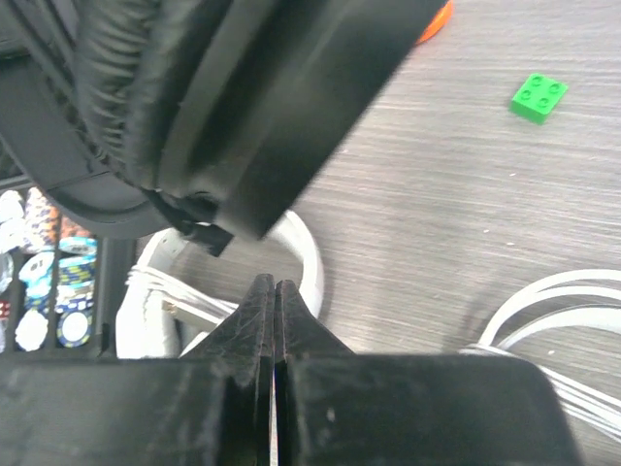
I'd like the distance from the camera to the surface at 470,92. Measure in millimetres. Maybe 420 mm.
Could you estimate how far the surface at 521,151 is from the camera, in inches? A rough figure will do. It's roughly 15 in from the lens.
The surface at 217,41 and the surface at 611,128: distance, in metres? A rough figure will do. 0.44 m or so.
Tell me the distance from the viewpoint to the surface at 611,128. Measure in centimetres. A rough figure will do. Approximately 38 cm.
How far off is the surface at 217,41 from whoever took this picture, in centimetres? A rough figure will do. Close to 4 cm.
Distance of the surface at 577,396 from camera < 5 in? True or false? false
